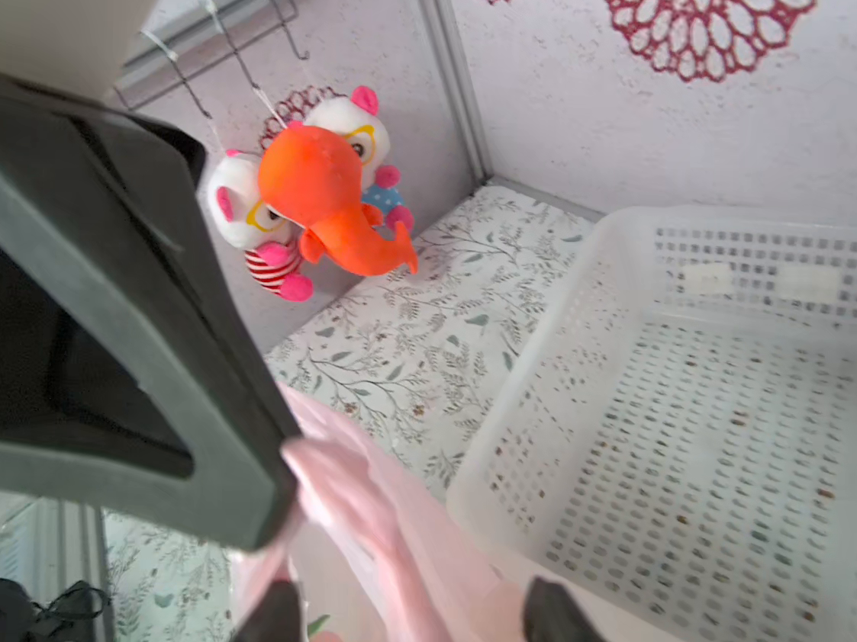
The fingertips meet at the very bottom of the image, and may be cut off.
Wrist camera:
Determine if the white basket at (723, 460) is positioned left of the end effector. Reply YES or NO. NO.
How much more forward travel do the fingers need to be level with the white basket at (723, 460)? In mm, please. Digits only. 268
